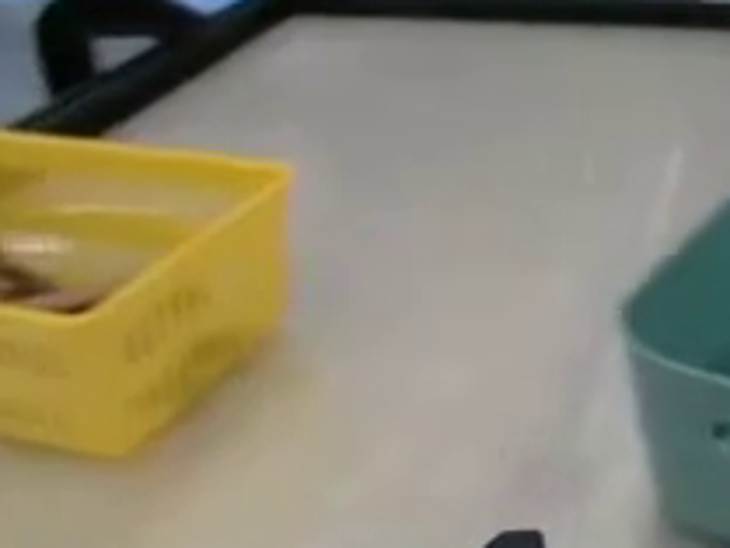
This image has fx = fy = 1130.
- Let me know the depth of the point at column 190, row 546.
A: 26.3 inches
B: 12.6 inches
C: 6.1 inches
- B
- Let me know the depth of the point at column 75, row 204.
A: 18.3 inches
B: 32.5 inches
- A
- Let me know the depth of the point at column 595, row 347.
A: 25.8 inches
B: 9.1 inches
C: 43.3 inches
D: 15.3 inches
- D
